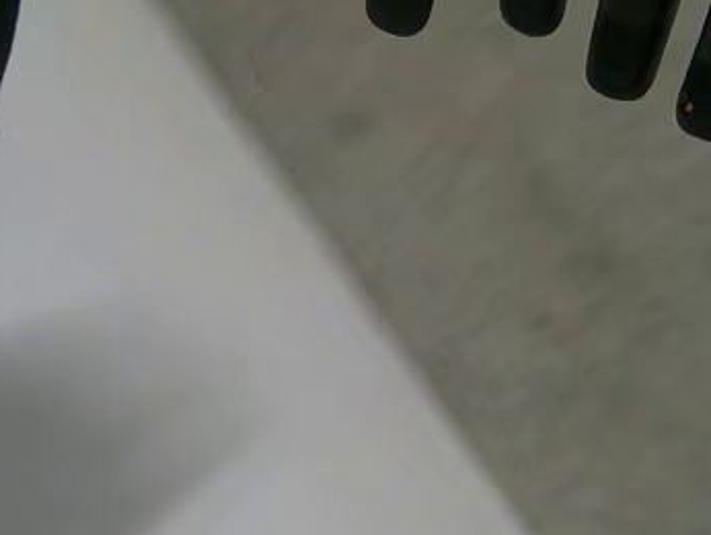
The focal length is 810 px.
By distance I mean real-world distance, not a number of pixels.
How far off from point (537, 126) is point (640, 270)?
0.409ft

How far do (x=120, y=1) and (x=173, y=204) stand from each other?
189 mm

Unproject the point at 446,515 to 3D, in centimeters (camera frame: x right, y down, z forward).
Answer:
(6.3, 17.1, 54.8)

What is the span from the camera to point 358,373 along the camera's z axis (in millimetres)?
559

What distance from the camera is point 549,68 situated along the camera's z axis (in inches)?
22.07

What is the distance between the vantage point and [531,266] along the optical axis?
1.939ft

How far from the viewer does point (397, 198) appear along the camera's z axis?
611 mm

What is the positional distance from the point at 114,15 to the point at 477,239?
0.974ft

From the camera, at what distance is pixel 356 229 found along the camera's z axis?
2.048ft

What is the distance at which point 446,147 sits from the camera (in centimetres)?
59.3

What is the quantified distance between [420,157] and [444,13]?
0.331 ft

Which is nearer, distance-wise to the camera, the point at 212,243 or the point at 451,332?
the point at 212,243

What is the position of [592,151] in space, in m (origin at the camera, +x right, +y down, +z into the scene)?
(0.165, -0.080, 0.563)

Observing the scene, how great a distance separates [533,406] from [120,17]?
1.339 feet

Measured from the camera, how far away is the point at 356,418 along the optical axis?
52.0 cm

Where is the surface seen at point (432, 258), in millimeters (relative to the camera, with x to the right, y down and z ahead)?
(58, -6, 612)

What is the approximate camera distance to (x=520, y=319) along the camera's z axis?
60.1 centimetres

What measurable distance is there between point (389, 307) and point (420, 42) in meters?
0.20

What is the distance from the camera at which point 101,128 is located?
0.46 meters
